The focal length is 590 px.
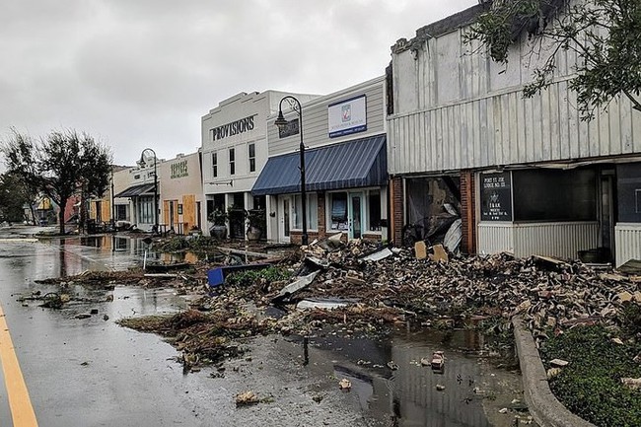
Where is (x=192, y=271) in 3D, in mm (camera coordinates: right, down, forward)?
(-4004, 1824, 18375)

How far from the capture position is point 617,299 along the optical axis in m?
9.62

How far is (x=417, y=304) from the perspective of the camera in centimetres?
1102

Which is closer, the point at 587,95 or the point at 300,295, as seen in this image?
the point at 587,95

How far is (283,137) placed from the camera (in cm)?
2859

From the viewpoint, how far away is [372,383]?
644 cm

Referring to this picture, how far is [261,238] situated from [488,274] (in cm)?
1845

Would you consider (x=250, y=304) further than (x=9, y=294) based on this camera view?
No

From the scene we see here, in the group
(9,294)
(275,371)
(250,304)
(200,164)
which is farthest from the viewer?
(200,164)

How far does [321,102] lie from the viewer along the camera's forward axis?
24.9 meters

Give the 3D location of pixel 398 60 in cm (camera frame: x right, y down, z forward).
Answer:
(261, -509, 1952)

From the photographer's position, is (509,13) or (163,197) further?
(163,197)

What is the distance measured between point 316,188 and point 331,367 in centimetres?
1692

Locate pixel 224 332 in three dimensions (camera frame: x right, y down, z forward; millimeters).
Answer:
(-1484, 1842, 9047)

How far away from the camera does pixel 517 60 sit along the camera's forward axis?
50.8 ft

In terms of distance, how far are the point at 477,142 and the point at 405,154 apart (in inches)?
129

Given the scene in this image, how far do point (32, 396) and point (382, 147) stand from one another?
52.5 feet

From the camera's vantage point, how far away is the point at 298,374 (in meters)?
6.82

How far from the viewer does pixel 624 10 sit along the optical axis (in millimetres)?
6723

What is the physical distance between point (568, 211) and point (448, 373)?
10989mm

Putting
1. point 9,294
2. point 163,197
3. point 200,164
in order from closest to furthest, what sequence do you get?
point 9,294, point 200,164, point 163,197

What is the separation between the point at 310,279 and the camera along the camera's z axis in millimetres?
12914

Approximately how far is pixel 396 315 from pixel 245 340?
284 cm
